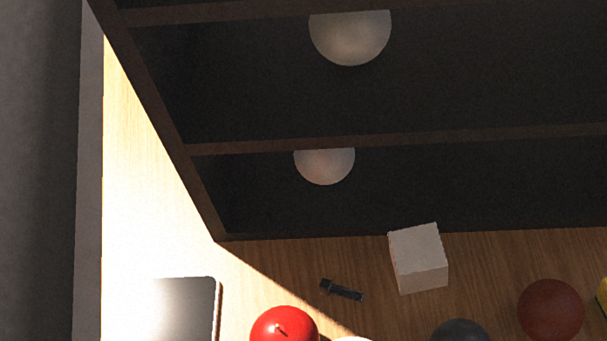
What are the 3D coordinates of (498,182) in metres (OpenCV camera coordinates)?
(0.188, 0.012, 0.776)

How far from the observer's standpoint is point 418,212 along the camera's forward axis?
77.1 centimetres

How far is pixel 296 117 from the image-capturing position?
655 millimetres

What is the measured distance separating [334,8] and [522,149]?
0.35 metres

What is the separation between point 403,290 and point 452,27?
0.24 metres

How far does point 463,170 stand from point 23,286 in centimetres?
79.9

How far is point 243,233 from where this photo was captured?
78.8 centimetres

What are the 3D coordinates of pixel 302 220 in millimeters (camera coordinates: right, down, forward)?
(-1, 48, 785)

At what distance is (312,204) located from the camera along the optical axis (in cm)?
79.2

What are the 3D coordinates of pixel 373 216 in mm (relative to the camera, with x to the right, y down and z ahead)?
(68, 45, 776)

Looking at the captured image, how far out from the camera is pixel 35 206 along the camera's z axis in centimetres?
139.3

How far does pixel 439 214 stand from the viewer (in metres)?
0.77

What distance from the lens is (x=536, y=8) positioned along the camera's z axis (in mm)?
679

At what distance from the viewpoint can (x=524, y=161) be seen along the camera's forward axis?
2.571 feet

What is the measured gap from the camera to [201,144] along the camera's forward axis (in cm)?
65.5
